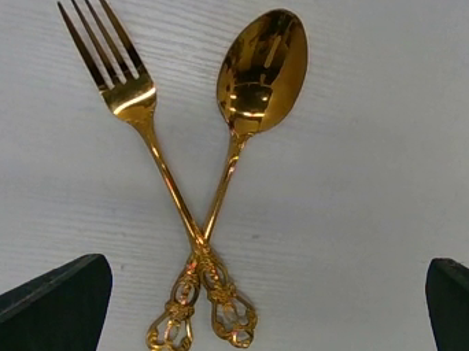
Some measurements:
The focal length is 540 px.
1. Which of the gold spoon seen at (261, 77) or the gold fork seen at (130, 95) would come nearer the other if slid leftward in the camera's view?
the gold spoon
2. In the camera view, does sliding the gold spoon seen at (261, 77) toward the gold fork seen at (130, 95) mean moving it left or right?
left
